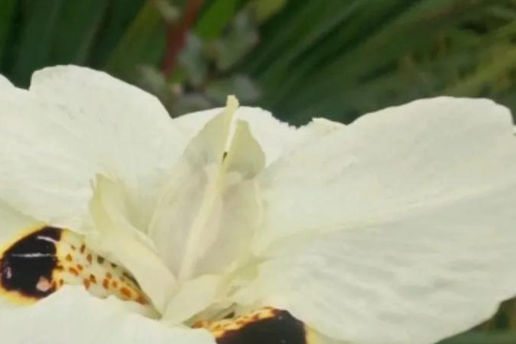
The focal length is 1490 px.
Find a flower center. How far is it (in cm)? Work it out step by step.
Pixel: (188, 219)
Edges: (144, 291), (245, 124)
Size in pixels = √((245 − 144)² + (291 − 124)²) = 195 px
True size ≈ 1.6 cm
Depth = focal length × true size / size in pixels = 1490 × 1.6 / 195 = 12.2 cm
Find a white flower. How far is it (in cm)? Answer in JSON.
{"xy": [197, 332], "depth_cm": 11.9}
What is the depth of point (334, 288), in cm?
11.9
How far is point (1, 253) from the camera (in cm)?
13.3
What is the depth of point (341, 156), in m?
0.122
